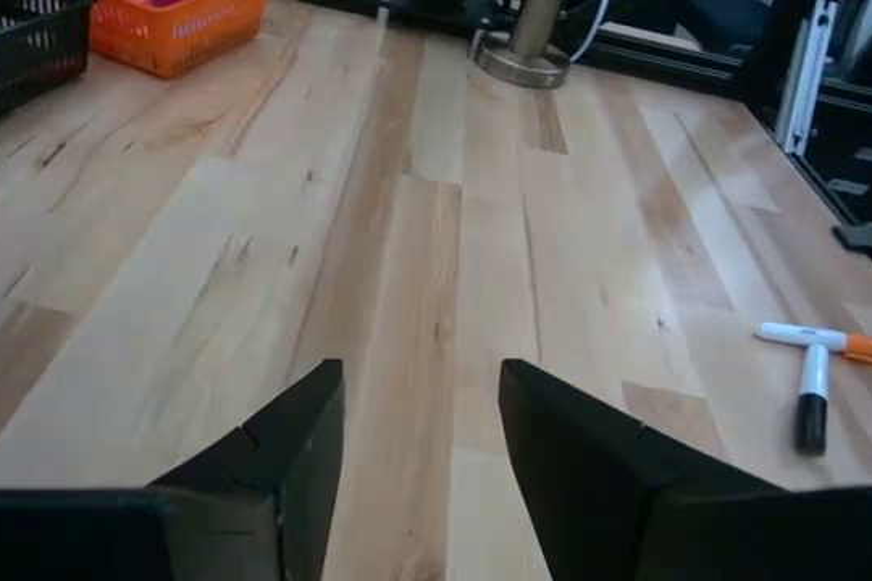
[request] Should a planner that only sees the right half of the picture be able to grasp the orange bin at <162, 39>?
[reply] no
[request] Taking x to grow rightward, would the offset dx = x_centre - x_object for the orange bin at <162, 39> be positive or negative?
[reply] positive
